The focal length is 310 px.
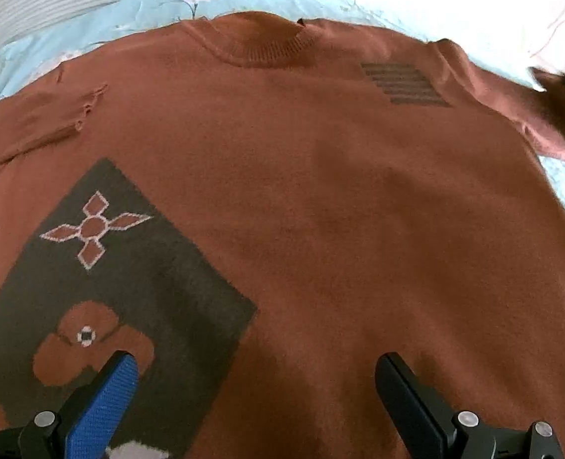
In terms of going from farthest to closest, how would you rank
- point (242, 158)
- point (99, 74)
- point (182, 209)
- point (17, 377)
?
point (99, 74)
point (242, 158)
point (182, 209)
point (17, 377)

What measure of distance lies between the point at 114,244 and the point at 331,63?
11.11 inches

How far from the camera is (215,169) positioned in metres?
0.204

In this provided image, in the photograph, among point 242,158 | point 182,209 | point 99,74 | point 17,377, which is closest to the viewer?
point 17,377

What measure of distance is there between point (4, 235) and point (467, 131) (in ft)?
1.277

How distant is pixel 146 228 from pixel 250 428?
124 millimetres

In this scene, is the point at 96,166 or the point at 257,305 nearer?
the point at 257,305

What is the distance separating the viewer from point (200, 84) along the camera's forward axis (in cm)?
25.8

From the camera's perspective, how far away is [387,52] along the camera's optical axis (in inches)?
12.74

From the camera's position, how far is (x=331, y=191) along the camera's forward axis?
206 millimetres

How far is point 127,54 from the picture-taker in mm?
269

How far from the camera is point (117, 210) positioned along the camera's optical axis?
0.571ft

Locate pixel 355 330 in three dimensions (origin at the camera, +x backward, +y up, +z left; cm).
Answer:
(-14.5, -5.0, -3.7)

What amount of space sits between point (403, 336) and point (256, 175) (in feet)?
0.445

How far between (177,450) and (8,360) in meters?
0.109

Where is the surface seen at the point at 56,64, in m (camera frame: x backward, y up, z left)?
(-0.271, 0.224, 0.275)

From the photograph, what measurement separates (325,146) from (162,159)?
0.395 ft

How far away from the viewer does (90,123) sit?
0.214 meters

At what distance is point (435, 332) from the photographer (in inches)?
5.62

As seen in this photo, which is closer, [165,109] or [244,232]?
[244,232]

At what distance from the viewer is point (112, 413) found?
75 millimetres

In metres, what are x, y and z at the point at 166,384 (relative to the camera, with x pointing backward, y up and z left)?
(-0.122, -0.071, 0.053)

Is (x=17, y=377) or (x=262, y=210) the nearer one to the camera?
(x=17, y=377)
